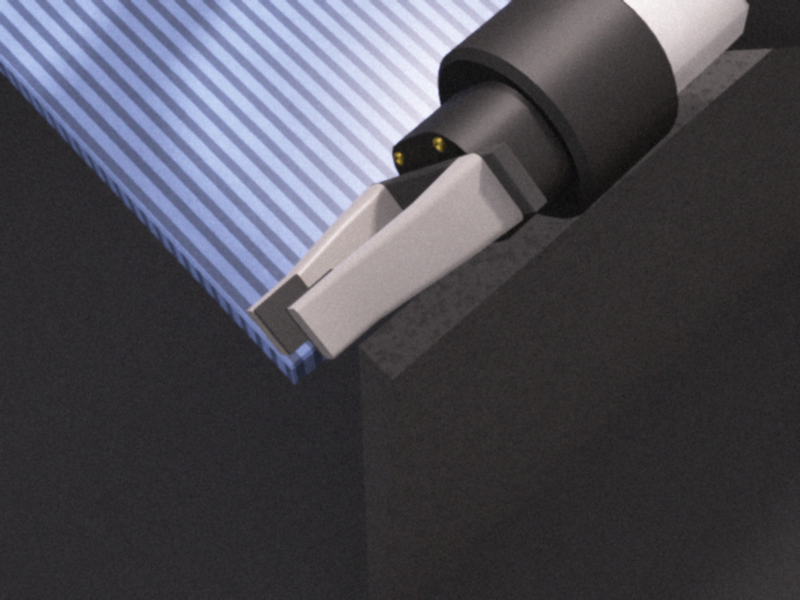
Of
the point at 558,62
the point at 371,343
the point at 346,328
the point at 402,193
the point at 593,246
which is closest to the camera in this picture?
the point at 346,328

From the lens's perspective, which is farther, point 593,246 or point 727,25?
point 593,246

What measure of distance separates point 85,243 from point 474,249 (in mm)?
1109

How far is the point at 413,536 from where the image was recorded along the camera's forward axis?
0.834 metres

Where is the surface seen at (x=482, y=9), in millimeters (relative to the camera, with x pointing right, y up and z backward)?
(55, 195, -780)

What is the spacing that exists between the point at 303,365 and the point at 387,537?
0.140m

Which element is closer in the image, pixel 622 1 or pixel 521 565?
pixel 622 1

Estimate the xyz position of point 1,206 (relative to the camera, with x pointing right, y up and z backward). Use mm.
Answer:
(-481, 113, -1400)

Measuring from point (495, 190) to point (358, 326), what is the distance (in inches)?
2.29

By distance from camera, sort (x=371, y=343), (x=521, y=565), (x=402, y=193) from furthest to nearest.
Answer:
1. (x=521, y=565)
2. (x=371, y=343)
3. (x=402, y=193)

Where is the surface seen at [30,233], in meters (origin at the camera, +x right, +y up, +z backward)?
(-0.442, 0.080, -1.387)

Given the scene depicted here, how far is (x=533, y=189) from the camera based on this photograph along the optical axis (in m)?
0.346

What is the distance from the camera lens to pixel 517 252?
49.0cm

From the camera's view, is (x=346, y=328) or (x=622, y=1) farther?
(x=622, y=1)

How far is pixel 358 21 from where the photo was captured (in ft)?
2.539

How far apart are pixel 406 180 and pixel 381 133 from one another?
13.59 inches

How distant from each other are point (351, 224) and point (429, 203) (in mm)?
75

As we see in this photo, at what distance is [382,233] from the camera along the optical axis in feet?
1.143

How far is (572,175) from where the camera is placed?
0.386 m

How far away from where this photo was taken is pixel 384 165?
0.731 metres

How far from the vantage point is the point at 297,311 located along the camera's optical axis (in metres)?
0.344

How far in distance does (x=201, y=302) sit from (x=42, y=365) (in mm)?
192

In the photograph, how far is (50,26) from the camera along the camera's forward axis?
76.8 cm
